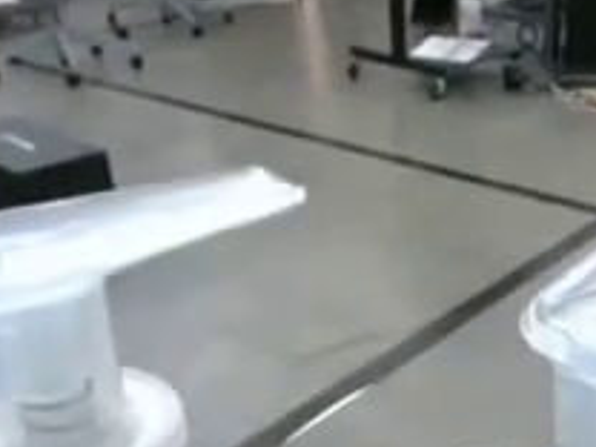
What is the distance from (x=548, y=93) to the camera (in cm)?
388.0

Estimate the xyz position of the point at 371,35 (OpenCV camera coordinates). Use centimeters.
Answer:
(38.4, -92.8, 481.2)

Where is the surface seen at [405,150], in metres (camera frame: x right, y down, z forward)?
(0.386, -0.259, 3.352)

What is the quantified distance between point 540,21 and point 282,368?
7.924 feet

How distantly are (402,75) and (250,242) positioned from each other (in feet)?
5.621

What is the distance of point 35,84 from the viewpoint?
4.335 m

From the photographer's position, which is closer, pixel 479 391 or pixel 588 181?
pixel 479 391

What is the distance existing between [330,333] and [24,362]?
2153 millimetres

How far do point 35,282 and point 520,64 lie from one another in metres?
3.942

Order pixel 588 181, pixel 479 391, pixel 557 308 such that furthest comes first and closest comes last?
1. pixel 588 181
2. pixel 479 391
3. pixel 557 308

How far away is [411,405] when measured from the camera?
1.928 meters

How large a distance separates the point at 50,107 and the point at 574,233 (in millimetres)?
2241

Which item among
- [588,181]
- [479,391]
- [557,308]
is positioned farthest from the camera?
[588,181]

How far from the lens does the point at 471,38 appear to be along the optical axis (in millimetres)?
4016

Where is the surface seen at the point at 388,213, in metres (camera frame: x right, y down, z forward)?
(0.278, -0.032, 2.863)

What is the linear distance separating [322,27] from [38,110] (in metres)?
1.593

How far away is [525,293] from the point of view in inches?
91.59

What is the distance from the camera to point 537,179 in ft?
9.917

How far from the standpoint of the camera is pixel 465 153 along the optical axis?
10.780ft

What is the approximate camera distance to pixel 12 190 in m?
2.890

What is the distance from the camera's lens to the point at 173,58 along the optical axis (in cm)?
459.7

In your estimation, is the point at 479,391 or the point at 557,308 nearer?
the point at 557,308
